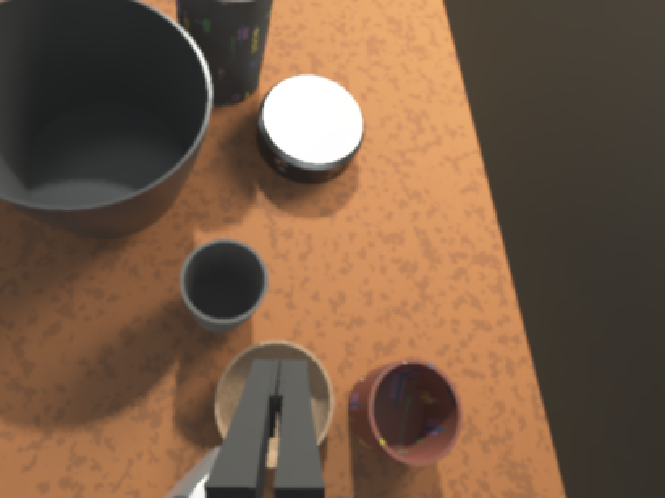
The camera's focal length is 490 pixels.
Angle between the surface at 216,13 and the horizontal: 90 deg
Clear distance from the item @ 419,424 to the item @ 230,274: 8.4 cm
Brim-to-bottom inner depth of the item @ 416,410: 4.9 cm
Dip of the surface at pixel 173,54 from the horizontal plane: 82 deg
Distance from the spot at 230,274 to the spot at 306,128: 12.3 cm
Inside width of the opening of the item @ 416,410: 5.5 cm
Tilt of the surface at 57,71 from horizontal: 78 deg
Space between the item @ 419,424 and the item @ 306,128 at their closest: 14.6 cm
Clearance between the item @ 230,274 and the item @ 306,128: 8.5 cm
